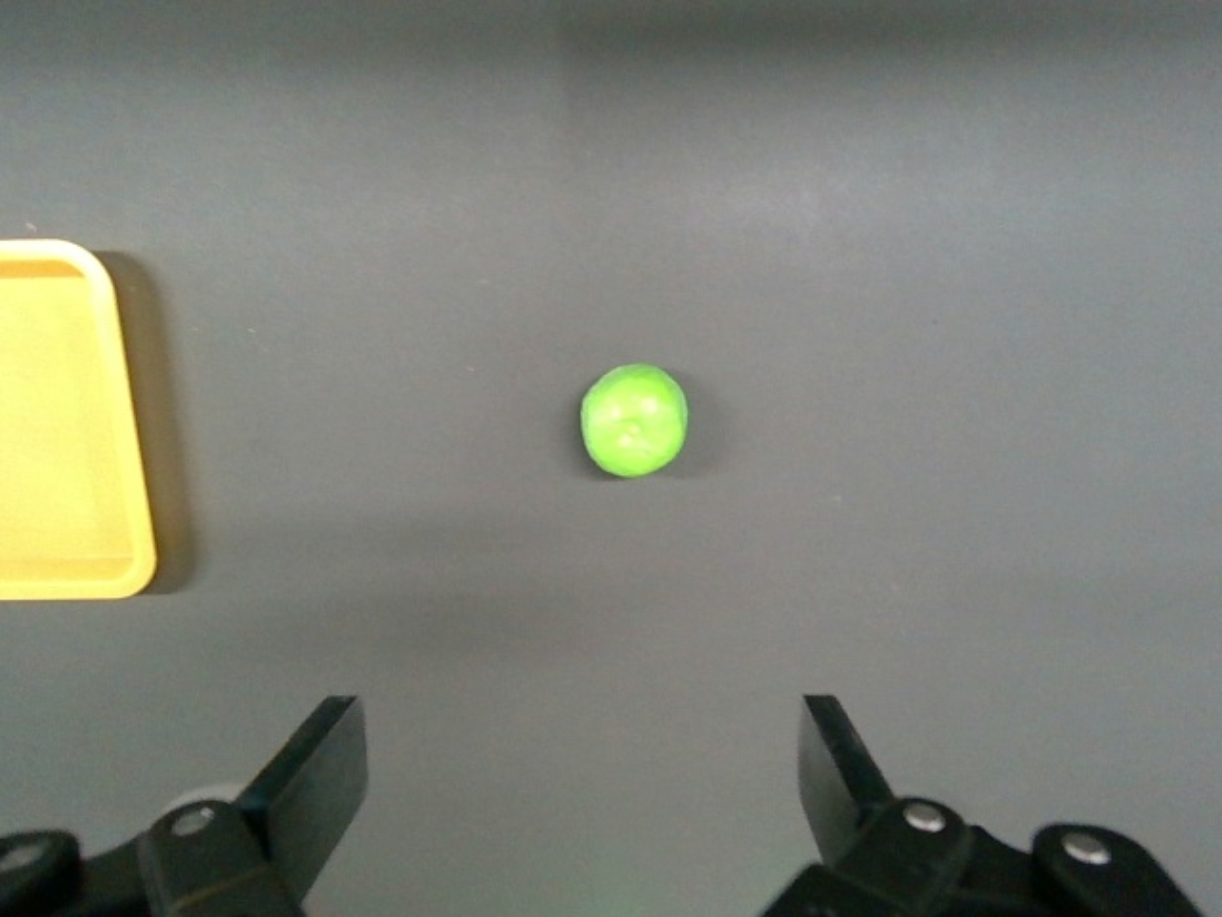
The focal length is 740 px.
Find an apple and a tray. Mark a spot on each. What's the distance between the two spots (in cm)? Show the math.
Apple: at (631, 419), depth: about 47.4 cm
Tray: at (67, 423), depth: about 56.1 cm
Difference in the image plane: about 43.0 cm
Depth difference = 56.1 - 47.4 = 8.7 cm
Distance = sqrt(difference in the image plane^2 + depth difference^2) = sqrt(43.0^2 + 8.7^2) = 43.9 cm
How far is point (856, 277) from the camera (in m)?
0.528
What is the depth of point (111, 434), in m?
0.562
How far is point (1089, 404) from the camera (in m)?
0.542
